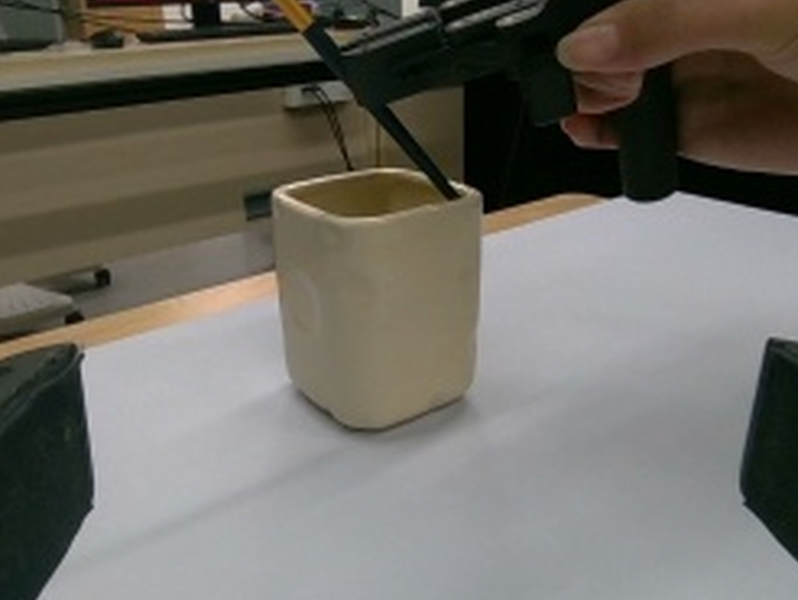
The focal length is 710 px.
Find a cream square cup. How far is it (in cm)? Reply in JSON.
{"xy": [377, 241], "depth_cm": 30.1}
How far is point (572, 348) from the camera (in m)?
0.41
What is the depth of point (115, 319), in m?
0.54
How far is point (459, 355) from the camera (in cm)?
34.9
